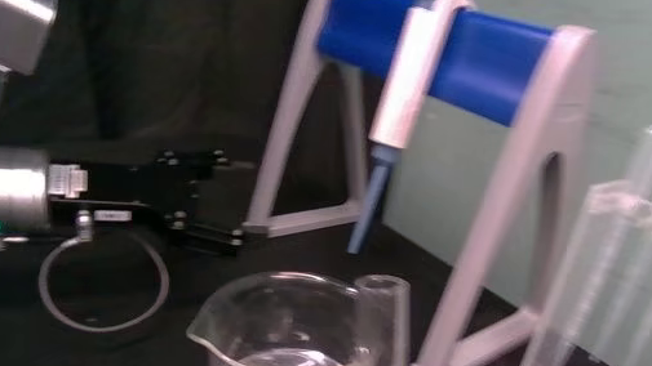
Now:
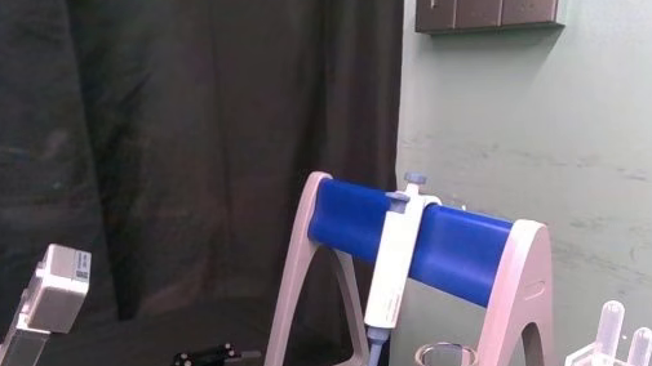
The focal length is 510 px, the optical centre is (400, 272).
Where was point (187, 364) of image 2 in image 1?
[172, 161]
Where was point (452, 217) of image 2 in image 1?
[485, 23]
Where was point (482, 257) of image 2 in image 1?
[513, 69]
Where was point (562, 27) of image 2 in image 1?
out of view
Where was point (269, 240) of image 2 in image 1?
[267, 74]
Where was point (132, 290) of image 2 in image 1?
[115, 108]
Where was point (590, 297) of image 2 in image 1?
[603, 173]
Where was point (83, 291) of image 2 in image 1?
[45, 22]
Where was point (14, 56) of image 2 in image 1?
out of view
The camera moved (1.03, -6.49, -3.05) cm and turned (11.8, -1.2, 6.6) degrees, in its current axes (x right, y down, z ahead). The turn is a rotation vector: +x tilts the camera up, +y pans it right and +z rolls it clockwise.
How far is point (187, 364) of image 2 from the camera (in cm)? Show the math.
In image 1: (172, 161)
Lens distortion: small
Corrected for the turn = (172, 161) rotated by (-11.8, 1.2, -6.6) degrees = (184, 293)
Parallax in y = 293 - 364 = -71 px
Pixels from centre = 293 - 272 = 21 px
Depth = (focal length * move down - pixels from centre * move ahead) / parallax = (510 * (-6.49) - 21 * (-3.05)) / (-71) = (-3309.9 - (-64.05)) / (-71) = -3245.85 / (-71) = 45.7 cm
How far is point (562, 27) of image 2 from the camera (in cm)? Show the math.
In image 1: out of view, so can't triangulate
Estimated depth: about 73.6 cm
